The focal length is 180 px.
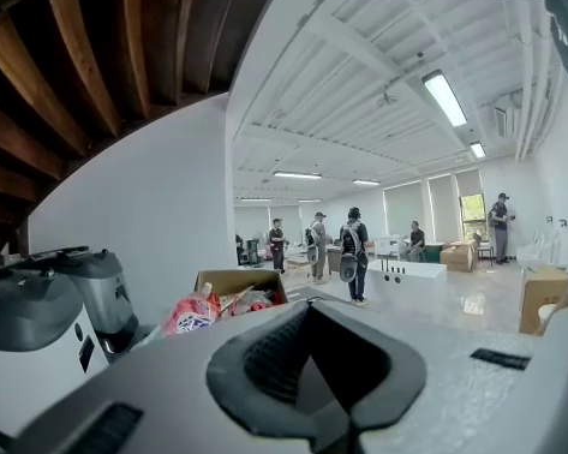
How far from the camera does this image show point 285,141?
259.1 cm

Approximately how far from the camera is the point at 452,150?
2.93 metres

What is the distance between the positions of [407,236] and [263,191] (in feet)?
15.04

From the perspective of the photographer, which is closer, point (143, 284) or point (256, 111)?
point (143, 284)

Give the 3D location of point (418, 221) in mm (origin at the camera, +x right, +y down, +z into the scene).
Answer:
(4034, -109, 4617)

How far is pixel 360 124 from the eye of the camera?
2.33 metres

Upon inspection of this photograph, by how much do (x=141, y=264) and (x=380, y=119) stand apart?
3.24m

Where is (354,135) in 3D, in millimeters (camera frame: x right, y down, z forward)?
(1183, -1563, 2703)

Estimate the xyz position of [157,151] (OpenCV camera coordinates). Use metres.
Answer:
(-1.041, -0.588, 1.277)

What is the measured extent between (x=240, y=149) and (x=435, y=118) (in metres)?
3.06

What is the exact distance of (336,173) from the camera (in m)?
4.50

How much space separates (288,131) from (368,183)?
10.318ft

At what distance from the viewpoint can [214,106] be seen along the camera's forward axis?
1.51 m

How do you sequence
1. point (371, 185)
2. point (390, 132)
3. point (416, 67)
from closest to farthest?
point (416, 67) → point (390, 132) → point (371, 185)

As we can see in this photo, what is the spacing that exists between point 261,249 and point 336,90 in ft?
15.54

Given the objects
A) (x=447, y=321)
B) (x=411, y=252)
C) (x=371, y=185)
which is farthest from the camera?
(x=371, y=185)

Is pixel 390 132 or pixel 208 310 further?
pixel 390 132

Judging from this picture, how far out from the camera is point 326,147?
3.00m

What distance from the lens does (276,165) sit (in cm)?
379.2

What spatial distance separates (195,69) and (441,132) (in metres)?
3.71

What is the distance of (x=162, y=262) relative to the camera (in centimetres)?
130.9

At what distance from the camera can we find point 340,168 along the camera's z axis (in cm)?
419.2

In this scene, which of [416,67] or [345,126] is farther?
[345,126]
